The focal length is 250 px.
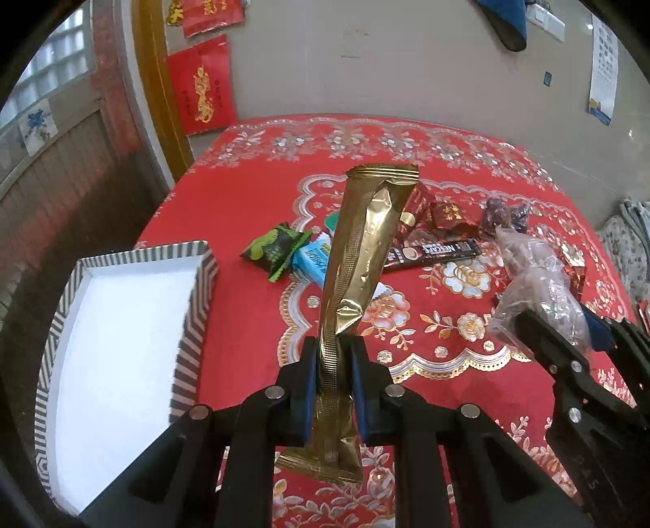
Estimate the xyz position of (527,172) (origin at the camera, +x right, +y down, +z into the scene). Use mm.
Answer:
(452, -246, 402)

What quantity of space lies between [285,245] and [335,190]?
5.31 inches

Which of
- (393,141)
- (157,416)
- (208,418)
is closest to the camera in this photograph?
(208,418)

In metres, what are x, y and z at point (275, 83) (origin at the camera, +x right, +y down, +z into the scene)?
(-0.131, -0.466, 0.445)

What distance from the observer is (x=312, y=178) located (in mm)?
327

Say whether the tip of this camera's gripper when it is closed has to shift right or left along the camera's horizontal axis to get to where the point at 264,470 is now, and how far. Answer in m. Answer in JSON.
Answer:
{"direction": "left", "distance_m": 0.016}

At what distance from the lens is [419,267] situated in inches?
9.40

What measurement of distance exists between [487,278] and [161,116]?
747 mm

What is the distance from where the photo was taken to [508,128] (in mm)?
478

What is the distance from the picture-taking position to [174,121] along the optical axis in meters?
0.47

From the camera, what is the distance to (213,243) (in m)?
0.26

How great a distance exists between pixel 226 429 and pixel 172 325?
17.3 centimetres

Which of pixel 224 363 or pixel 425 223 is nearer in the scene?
pixel 224 363

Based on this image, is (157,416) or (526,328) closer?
(526,328)

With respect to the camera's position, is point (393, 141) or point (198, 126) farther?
point (198, 126)

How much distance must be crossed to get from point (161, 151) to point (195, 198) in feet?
1.19

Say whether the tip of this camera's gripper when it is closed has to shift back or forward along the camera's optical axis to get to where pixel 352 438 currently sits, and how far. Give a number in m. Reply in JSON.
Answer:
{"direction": "back", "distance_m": 0.032}

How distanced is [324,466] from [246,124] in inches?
24.99

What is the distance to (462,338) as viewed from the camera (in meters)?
0.19

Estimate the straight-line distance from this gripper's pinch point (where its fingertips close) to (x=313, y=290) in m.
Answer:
0.10

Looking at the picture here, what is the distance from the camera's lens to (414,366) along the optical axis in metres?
0.18

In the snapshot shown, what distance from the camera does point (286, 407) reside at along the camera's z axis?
76mm

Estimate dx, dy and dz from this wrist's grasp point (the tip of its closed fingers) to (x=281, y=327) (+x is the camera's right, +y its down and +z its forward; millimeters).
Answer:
(-41, 5, 71)

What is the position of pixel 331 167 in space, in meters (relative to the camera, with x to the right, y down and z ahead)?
(0.000, -0.167, 0.347)

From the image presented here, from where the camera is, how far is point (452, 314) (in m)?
0.21

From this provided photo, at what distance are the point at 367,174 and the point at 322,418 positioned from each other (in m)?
0.13

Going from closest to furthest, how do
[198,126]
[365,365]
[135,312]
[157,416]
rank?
[365,365] → [157,416] → [135,312] → [198,126]
